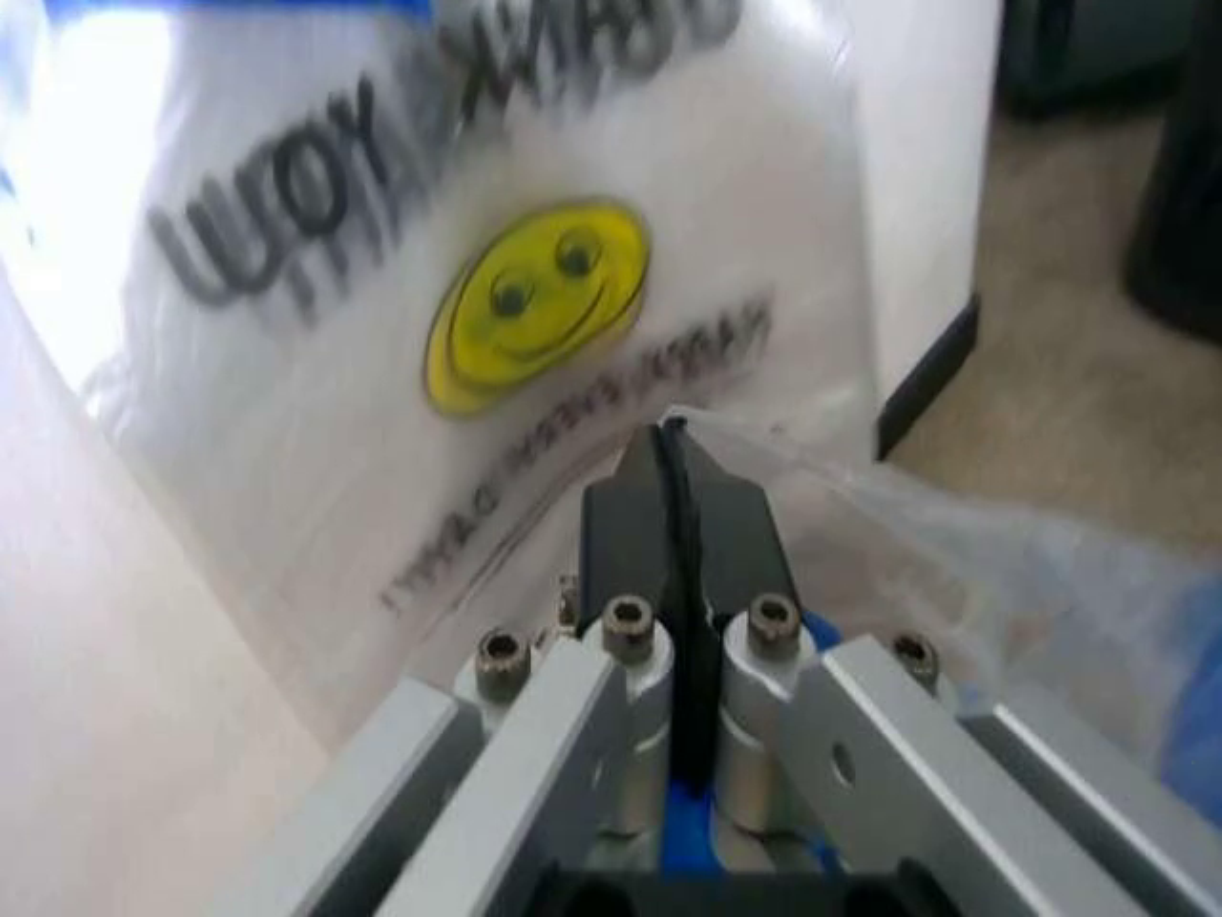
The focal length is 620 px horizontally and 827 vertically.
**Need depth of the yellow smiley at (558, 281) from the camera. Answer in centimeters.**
Looks like 30.6 centimeters.

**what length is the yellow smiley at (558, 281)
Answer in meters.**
It's about 0.114 meters long.

